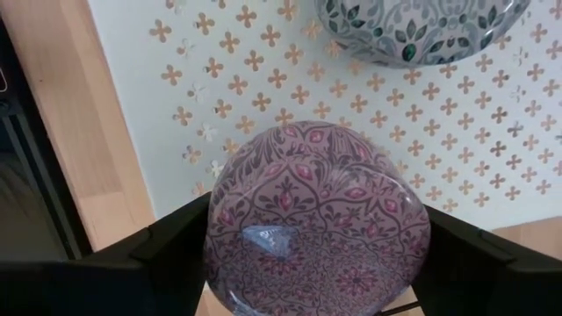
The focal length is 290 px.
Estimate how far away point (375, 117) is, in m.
0.118
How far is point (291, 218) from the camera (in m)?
0.076
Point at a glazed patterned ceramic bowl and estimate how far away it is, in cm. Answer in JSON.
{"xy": [397, 33], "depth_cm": 7.7}
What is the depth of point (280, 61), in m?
0.107
